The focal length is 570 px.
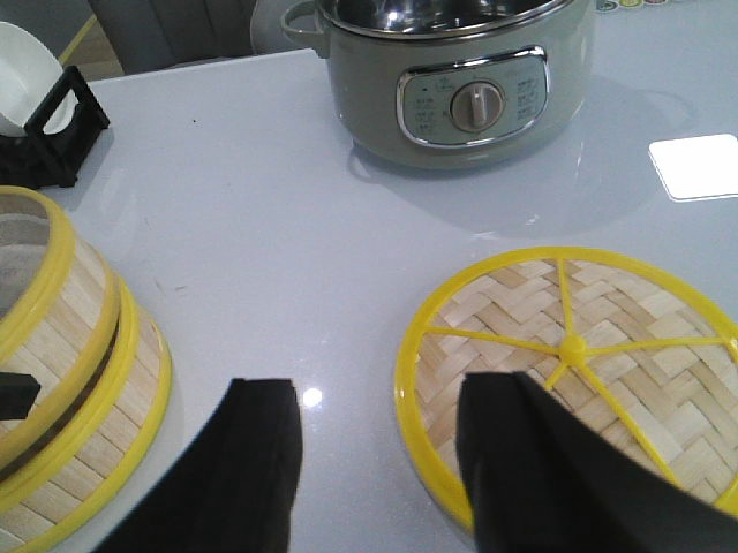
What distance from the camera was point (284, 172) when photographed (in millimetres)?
580

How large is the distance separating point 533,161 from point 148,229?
371 mm

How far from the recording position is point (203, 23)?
4.650 ft

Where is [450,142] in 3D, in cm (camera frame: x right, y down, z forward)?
(7.1, -10.1, 47.3)

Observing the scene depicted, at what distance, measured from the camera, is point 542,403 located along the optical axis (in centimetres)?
9.0

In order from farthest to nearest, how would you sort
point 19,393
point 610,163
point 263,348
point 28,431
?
point 610,163
point 263,348
point 28,431
point 19,393

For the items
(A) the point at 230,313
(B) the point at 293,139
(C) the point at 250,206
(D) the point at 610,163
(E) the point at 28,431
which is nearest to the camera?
(E) the point at 28,431

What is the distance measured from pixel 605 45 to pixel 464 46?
0.301 meters

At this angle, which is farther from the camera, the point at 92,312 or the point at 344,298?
the point at 344,298

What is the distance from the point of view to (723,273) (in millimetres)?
414

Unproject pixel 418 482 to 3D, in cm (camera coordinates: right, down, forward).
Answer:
(3.2, 13.3, 34.7)

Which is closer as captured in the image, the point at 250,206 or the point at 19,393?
the point at 19,393

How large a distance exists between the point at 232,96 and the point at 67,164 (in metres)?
0.202

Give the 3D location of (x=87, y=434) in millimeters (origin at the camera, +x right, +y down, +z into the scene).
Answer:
(-166, 102, 342)

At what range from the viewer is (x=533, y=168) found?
0.521 metres

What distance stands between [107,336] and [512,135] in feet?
1.122

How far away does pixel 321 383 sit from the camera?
0.405m

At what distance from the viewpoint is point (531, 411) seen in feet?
0.297

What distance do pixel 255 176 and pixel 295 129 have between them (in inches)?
3.27

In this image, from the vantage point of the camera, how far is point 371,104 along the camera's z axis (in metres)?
0.485

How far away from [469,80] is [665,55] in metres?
0.305

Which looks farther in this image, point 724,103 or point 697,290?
point 724,103

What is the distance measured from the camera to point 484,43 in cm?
42.3
